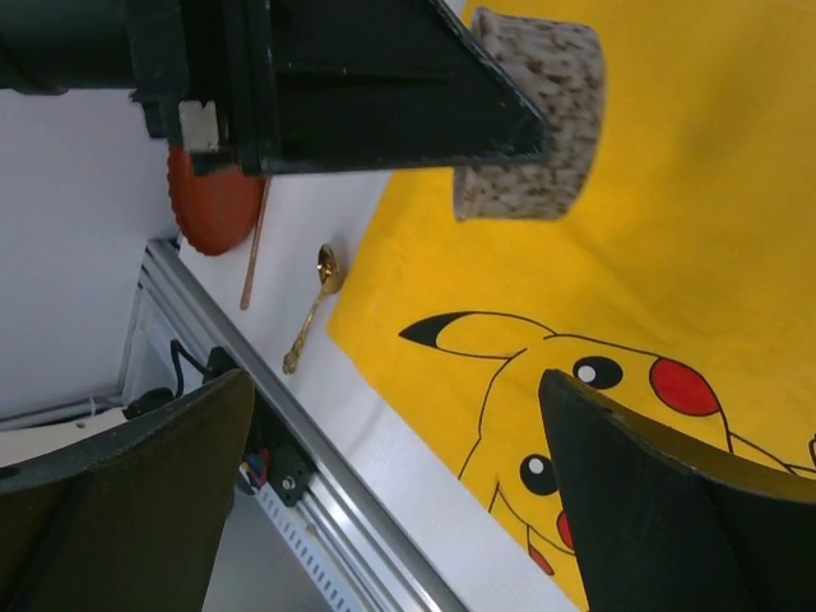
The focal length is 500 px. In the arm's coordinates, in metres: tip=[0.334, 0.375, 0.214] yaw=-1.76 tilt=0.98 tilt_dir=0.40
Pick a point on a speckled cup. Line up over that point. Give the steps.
Speckled cup: at (551, 58)
Spot straight below the gripper: (602, 318)
Offset right in the picture ≈ 0.031 m, after correcting for the viewing angle (in raw pixels, the point is left of the landing spot)
Offset up in the picture ≈ 0.093 m
Picture right, in the arm's axes = (cos(yaw), sin(yaw)) = (cos(-1.76), sin(-1.76)) = (-0.188, -0.982)
Picture up, in the arm's axes = (-sin(yaw), cos(yaw)) = (0.982, -0.188)
Move = offset right × picture right + offset up × picture up = 0.031 × (-0.188, -0.982) + 0.093 × (0.982, -0.188) = (0.085, -0.048) m
New position = tip + move = (0.334, 0.375) + (0.085, -0.048) = (0.419, 0.327) m
Distance to move = √(0.085² + (-0.048)²) = 0.098 m
Lined up to begin with (within 0.02 m)? 0.098 ≥ 0.02, so no
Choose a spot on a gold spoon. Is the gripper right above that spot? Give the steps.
Gold spoon: at (329, 273)
Spot straight below the gripper: (602, 318)
Offset right in the picture ≈ -0.236 m
Offset up in the picture ≈ 0.019 m
Picture right, in the arm's axes = (cos(yaw), sin(yaw)) = (cos(-1.76), sin(-1.76)) = (-0.188, -0.982)
Picture up, in the arm's axes = (-sin(yaw), cos(yaw)) = (0.982, -0.188)
Move = offset right × picture right + offset up × picture up = -0.236 × (-0.188, -0.982) + 0.019 × (0.982, -0.188) = (0.063, 0.228) m
New position = tip + move = (0.334, 0.375) + (0.063, 0.228) = (0.397, 0.603) m
Distance to move = √(0.063² + 0.228²) = 0.237 m
Lined up (within 0.02 m)? 0.237 ≥ 0.02, so no
